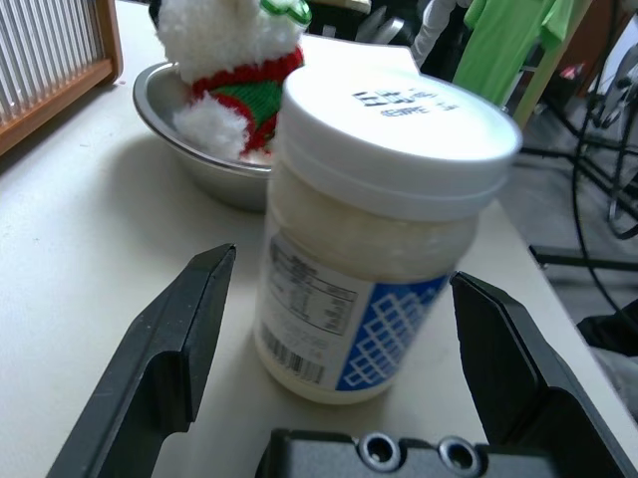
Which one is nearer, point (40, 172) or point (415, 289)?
point (415, 289)

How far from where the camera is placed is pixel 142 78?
0.216m

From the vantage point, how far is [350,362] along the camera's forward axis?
12.0 centimetres

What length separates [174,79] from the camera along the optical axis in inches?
9.41

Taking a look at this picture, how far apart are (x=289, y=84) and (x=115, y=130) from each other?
0.716 ft

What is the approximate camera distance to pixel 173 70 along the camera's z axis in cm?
23.9

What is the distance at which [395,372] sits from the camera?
5.44 inches

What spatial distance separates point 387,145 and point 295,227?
32 mm

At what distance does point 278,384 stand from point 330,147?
3.73 inches

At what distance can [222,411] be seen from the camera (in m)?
0.133

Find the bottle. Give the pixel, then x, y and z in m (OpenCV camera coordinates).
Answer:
(369,229), at (0.012, -0.003, 0.091)

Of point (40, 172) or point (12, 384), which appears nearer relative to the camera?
point (12, 384)

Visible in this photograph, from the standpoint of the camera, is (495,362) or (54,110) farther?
(54,110)

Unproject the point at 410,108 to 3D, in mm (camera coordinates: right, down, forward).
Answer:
(23, -33, 99)

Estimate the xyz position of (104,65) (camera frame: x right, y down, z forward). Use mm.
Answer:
(-166, -136, 300)

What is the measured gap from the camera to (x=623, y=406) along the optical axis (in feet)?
0.533

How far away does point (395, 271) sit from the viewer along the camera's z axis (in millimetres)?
96

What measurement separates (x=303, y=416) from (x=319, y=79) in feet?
0.358
